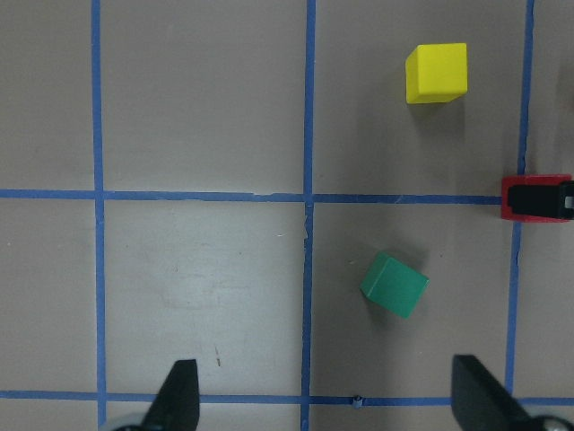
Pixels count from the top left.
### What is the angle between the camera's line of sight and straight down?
roughly 4°

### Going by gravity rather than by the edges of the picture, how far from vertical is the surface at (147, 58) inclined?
roughly 90°

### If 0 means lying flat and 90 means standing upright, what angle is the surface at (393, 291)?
roughly 1°

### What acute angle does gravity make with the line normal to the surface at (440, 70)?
roughly 1°

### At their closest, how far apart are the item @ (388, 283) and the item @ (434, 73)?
roughly 0.163m

